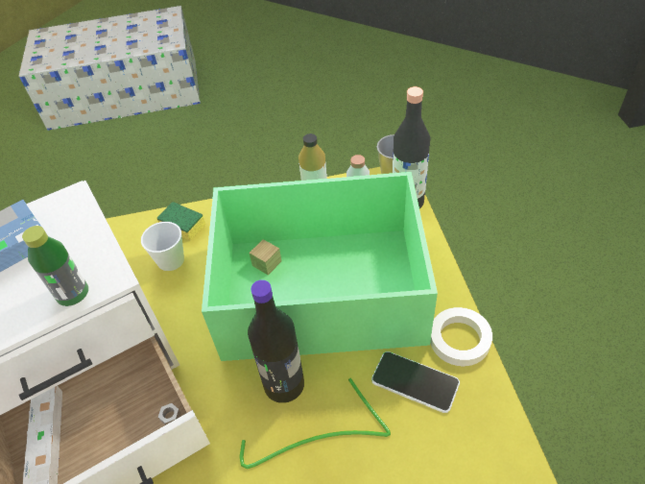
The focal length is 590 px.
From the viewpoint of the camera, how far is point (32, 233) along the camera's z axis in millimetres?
819

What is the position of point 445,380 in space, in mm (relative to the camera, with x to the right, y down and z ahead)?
(222, 250, 1065)

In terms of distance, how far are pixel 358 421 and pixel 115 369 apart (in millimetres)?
468

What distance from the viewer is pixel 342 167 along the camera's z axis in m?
2.82

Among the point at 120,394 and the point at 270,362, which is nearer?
the point at 270,362

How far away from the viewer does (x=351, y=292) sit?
1210 millimetres

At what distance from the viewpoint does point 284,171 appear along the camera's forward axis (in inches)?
111.17

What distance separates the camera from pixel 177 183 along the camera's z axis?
281.4 centimetres

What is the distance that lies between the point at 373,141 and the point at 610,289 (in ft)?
4.17

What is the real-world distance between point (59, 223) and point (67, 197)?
0.208 ft

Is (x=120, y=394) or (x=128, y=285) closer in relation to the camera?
(x=128, y=285)

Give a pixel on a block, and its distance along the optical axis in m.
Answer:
(265,256), 1.227 m

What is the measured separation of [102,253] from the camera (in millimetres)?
976

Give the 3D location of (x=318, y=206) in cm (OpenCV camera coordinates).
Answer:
(-0.9, -7.4, 123.9)

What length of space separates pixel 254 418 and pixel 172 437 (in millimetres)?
167

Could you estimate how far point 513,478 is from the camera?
956 millimetres

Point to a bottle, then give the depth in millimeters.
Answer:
(55, 267), 844 millimeters

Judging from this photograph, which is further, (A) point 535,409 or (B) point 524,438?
(A) point 535,409

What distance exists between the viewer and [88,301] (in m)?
0.91

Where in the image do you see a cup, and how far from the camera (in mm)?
(162,241), 1294 mm
